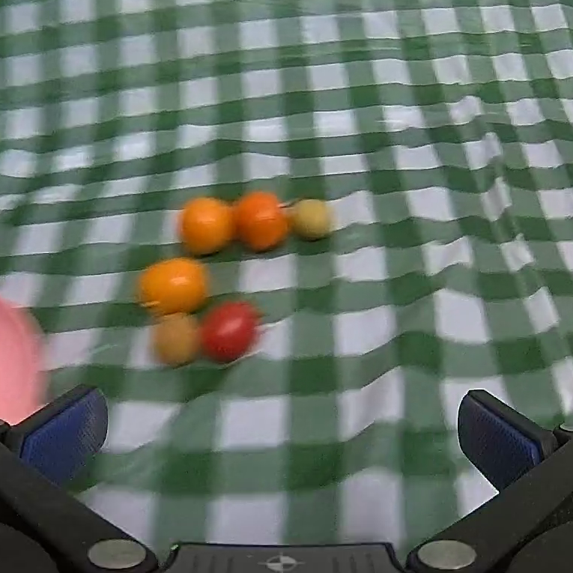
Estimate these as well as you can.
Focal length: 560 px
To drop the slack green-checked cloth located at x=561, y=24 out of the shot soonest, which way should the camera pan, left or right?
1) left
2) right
1
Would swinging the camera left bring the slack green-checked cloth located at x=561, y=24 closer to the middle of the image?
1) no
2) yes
1
